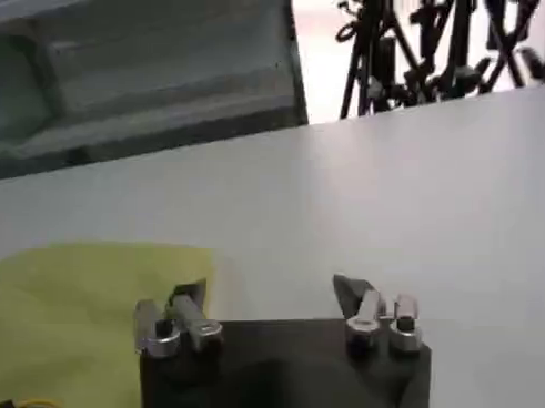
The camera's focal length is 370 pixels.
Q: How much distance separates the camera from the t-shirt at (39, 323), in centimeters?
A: Approximately 28.1 centimeters
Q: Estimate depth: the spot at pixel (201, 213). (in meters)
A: Approximately 0.401 meters
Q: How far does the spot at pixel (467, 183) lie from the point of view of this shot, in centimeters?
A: Approximately 35.3 centimeters
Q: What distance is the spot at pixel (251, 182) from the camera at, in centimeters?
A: Approximately 44.3 centimeters
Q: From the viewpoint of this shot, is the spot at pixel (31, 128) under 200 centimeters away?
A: Yes
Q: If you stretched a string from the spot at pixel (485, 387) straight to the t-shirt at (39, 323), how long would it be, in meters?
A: Approximately 0.307 meters
